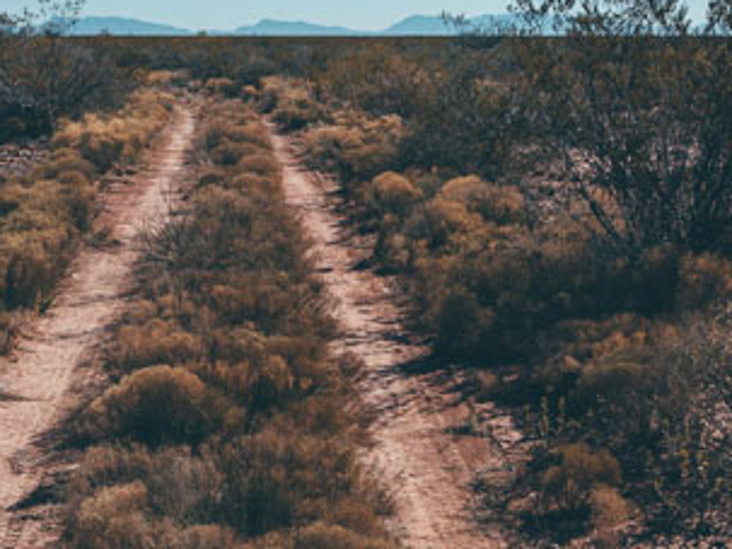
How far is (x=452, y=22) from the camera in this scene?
865 inches

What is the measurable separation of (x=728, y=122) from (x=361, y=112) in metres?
22.6

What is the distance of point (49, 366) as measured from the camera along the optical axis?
10.4m

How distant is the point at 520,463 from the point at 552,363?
2.02m

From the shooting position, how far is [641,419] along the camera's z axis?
28.8ft

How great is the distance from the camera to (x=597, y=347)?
1015 centimetres

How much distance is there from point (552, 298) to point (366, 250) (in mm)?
5459

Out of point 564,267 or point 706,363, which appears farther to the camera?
point 564,267

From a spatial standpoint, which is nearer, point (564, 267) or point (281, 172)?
point (564, 267)

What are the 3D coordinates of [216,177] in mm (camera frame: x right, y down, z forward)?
(-3678, -2331, 21309)

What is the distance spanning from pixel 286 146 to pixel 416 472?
74.8 feet

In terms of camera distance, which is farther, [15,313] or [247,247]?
[247,247]

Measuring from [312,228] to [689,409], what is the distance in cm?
1091

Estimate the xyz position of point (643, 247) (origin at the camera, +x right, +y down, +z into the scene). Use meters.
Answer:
(3.61, -0.34, 12.88)

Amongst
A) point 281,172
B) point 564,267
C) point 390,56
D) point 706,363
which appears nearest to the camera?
point 706,363

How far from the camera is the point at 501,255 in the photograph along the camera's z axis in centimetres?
1336

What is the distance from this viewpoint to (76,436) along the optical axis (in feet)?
27.7

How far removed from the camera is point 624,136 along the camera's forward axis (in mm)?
13104

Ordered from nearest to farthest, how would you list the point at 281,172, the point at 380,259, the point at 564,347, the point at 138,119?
the point at 564,347
the point at 380,259
the point at 281,172
the point at 138,119

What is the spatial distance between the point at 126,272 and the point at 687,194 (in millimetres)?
8437

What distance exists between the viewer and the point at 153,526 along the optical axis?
6185 mm

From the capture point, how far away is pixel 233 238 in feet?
48.1

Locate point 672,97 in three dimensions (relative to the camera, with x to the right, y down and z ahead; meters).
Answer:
(3.87, -2.28, 12.66)
